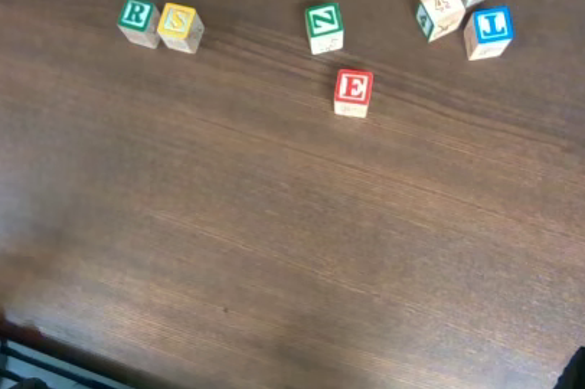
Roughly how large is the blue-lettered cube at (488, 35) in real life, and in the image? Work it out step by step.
Physical span ≈ 3.9 cm
Edges: (485, 10), (492, 56)
Span in the image = √((492 − 485)² + (56 − 10)²) = 47 px
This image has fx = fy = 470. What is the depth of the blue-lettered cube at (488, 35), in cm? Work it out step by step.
Depth = focal length × physical span ÷ span in the image = 470 × 3.9 ÷ 47 = 39.0 cm
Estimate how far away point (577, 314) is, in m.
0.401
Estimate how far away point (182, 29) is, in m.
0.437
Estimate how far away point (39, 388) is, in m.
0.086
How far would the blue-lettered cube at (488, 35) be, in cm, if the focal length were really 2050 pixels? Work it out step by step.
Depth = focal length × physical span ÷ span in the image = 2050 × 3.9 ÷ 47 = 170.1 cm
